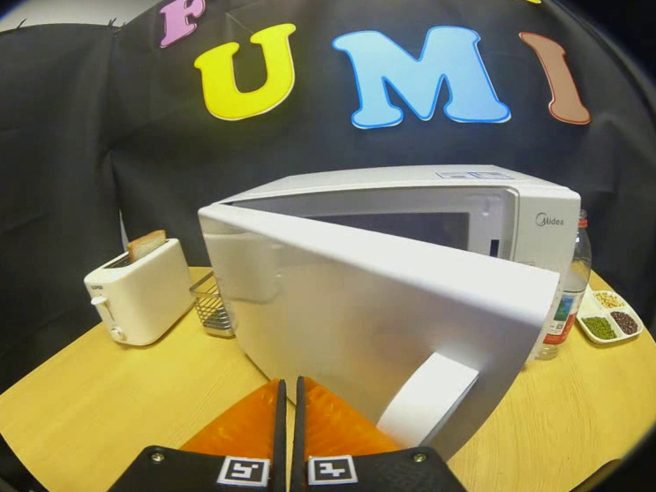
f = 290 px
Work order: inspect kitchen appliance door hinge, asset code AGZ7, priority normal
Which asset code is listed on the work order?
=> AGZ7
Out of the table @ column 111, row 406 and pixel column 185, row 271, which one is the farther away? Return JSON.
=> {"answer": "pixel column 185, row 271"}
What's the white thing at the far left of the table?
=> It's a white toaster with a slice of bread sticking out of the top.
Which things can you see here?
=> Microwave, toaster, bread, wire basket, bottle, divided dish, colorful letters, table, gripper
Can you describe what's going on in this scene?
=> A white microwave with its door partly open sits on a light wooden table, with a gripper with orange fingers reaching in from the bottom of the view. A toaster holding bread and a small wire basket are to the left, while a plastic bottle and a divided dish are to the right. Behind it all hangs a black backdrop decorated with large colorful letters.
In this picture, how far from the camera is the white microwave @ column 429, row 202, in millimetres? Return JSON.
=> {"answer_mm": 236}
